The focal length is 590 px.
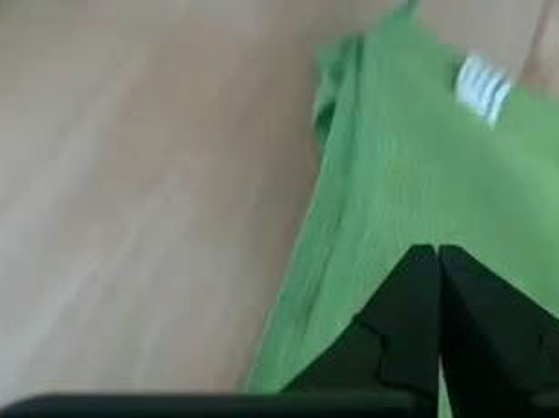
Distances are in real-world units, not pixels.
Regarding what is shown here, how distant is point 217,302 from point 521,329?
10.6 cm

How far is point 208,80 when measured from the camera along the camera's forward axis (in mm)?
186

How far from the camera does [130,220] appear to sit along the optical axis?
16.6 cm

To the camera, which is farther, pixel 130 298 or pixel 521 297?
pixel 130 298

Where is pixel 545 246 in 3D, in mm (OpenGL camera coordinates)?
(91, -13, -192)

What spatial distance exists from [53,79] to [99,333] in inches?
2.81

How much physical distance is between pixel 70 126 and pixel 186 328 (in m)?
0.063

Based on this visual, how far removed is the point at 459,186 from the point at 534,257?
1.40 inches

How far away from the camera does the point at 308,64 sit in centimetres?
19.8

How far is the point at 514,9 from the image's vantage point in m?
0.237

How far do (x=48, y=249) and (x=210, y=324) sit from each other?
1.73 inches

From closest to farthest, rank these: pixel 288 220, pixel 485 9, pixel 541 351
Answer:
pixel 541 351, pixel 288 220, pixel 485 9

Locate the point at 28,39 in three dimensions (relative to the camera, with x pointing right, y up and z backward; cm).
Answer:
(-6.9, 4.8, -17.5)

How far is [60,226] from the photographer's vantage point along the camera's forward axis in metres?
0.161

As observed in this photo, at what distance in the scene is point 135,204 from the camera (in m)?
0.168

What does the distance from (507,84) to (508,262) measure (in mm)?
73

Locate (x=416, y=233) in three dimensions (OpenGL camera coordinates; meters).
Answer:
(0.042, -0.008, -0.179)

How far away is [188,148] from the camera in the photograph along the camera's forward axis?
177 millimetres

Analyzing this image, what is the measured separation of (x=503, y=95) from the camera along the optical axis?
211mm

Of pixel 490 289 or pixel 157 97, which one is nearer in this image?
pixel 490 289

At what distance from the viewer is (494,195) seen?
0.631 feet

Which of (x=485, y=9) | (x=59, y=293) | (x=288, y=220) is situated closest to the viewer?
(x=59, y=293)

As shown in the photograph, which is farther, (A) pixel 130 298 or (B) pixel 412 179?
(B) pixel 412 179
